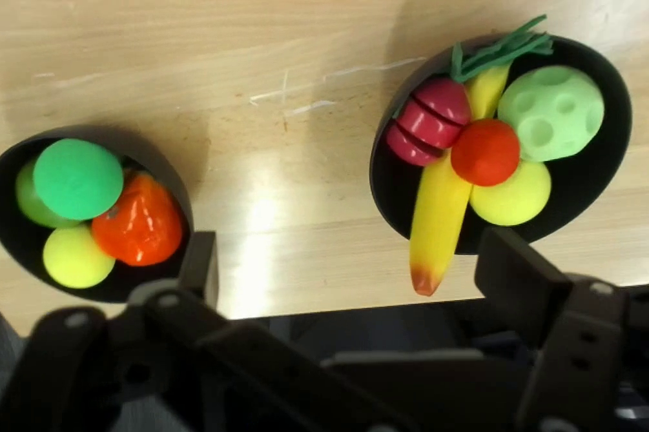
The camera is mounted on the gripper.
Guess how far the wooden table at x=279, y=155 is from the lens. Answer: 41.5 centimeters.
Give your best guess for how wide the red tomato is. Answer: 4.3 centimeters.
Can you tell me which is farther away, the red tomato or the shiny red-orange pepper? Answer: The shiny red-orange pepper.
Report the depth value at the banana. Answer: 34.3 centimeters.
